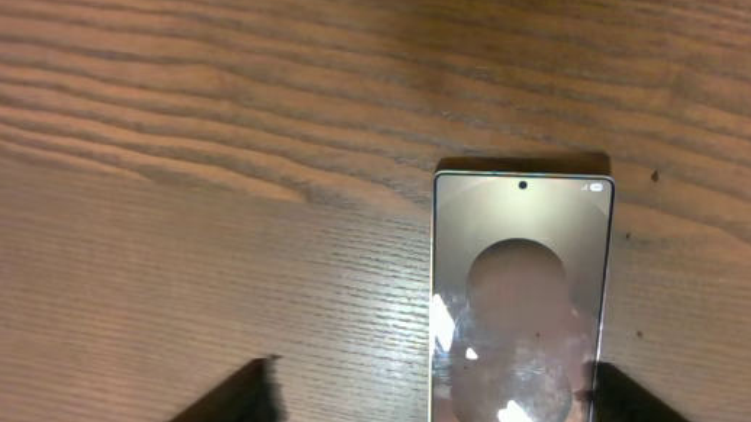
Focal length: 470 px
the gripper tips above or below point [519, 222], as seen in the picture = below
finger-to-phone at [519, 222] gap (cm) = 12.3
